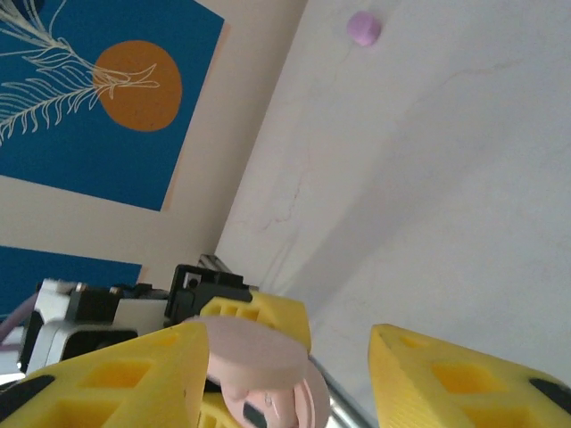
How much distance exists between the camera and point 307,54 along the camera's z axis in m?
0.670

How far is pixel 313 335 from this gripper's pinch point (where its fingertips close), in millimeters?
431

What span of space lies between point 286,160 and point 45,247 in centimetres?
47.7

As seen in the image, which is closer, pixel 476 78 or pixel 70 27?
pixel 476 78

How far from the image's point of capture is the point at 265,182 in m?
0.683

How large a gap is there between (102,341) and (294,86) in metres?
0.609

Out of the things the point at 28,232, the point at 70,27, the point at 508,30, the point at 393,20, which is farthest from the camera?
the point at 28,232

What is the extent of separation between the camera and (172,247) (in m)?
0.780

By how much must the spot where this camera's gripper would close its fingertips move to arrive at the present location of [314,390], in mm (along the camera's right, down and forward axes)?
(11, 36, 43)

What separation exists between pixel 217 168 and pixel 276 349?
679 millimetres

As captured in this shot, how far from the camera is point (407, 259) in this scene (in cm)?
41.0

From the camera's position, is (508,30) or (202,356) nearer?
(202,356)

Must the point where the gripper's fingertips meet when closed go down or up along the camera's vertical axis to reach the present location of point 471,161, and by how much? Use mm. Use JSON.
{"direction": "up", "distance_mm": 90}

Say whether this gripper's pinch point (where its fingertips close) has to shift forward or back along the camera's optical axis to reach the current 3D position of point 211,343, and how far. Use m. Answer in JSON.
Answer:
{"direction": "forward", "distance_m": 0.038}

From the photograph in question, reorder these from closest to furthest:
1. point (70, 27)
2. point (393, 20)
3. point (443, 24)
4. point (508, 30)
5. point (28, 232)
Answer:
point (508, 30) → point (443, 24) → point (393, 20) → point (70, 27) → point (28, 232)

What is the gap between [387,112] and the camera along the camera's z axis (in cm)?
48.4

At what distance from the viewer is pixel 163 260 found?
77.8cm

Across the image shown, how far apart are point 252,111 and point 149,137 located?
231 millimetres

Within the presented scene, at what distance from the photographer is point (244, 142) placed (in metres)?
0.795

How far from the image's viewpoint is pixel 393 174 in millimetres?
454

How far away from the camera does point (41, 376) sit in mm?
64

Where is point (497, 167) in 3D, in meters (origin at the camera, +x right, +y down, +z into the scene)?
(0.217, -0.048, 0.354)

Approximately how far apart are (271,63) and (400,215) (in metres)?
0.510

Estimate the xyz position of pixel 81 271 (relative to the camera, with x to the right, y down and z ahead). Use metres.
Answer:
(-0.403, 0.115, 0.694)

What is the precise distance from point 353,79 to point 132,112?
1.342 feet

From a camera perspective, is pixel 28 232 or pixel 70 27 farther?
pixel 28 232

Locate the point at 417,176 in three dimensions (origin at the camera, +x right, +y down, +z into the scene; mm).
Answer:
(162, -45, 424)
